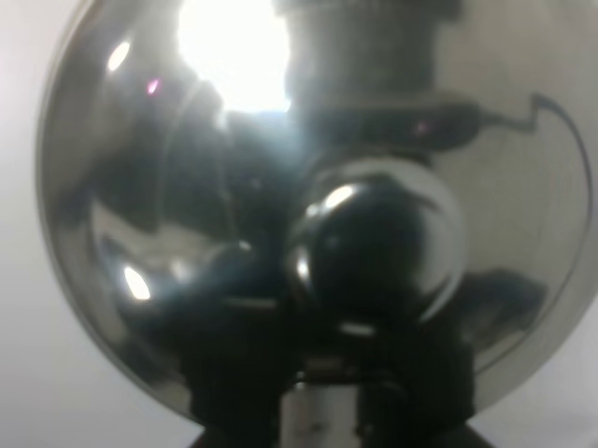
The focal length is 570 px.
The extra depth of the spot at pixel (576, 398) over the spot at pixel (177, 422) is 0.038 m.
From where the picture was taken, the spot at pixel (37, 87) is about 0.233 m away.
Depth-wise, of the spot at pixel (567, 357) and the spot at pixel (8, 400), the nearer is the spot at pixel (8, 400).
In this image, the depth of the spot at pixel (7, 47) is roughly 0.228 m.
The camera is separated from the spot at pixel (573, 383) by 0.288 m.
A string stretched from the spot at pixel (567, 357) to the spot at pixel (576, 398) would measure 0.022 m.
